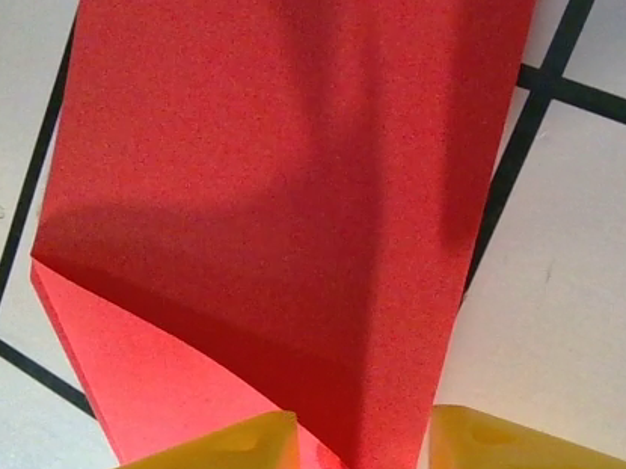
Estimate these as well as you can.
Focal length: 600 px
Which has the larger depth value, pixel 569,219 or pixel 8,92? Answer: pixel 8,92
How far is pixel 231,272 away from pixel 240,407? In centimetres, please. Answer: ~2.8 cm
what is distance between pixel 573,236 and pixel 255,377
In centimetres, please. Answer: ~6.6 cm
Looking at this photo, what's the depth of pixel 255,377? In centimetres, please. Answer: ~12.1 cm
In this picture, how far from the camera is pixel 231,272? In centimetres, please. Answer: ~12.1 cm
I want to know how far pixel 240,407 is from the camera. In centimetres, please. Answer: ~12.3 cm
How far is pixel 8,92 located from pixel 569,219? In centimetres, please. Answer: ~12.9 cm
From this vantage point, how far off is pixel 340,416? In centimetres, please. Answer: ~11.4 cm
